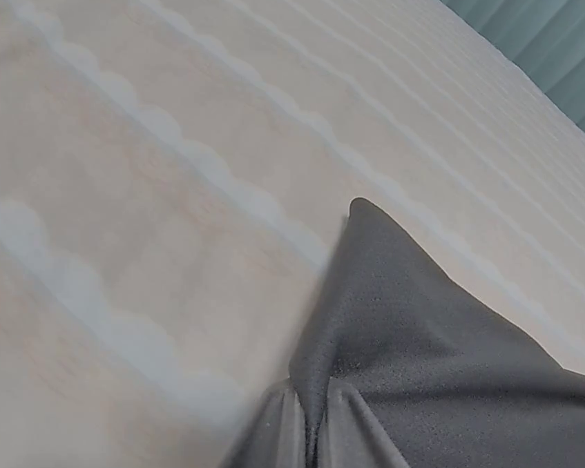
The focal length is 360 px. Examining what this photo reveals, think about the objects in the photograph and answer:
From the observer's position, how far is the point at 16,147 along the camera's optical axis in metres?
0.113

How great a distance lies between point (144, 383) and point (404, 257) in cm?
11.2

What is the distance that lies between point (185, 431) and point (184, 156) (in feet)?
0.351

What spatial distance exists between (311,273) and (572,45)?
1.642 metres

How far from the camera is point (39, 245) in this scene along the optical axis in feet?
0.336

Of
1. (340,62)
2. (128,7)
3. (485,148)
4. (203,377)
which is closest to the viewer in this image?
(203,377)

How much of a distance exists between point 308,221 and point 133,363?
0.315 ft

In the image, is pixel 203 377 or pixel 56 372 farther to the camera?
pixel 203 377

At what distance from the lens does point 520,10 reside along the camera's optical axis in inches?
43.36

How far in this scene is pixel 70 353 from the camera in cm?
9.2

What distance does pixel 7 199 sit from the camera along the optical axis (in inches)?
4.04

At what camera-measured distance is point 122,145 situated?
0.452 feet

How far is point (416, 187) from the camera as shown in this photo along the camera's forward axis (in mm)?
223

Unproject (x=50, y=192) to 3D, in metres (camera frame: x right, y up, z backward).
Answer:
(-0.086, 0.013, -0.113)

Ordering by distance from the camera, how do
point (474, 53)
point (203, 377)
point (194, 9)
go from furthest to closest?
1. point (474, 53)
2. point (194, 9)
3. point (203, 377)

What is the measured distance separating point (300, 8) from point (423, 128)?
0.536 feet

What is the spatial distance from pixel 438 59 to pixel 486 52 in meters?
0.492

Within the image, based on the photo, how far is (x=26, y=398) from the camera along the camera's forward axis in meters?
0.079

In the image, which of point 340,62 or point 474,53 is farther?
point 474,53

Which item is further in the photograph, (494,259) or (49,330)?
(494,259)

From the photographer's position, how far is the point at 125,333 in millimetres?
104

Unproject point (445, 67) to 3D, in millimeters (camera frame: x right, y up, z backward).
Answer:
(209, 226, -434)

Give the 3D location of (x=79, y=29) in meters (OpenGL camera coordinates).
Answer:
(-0.115, 0.107, -0.157)
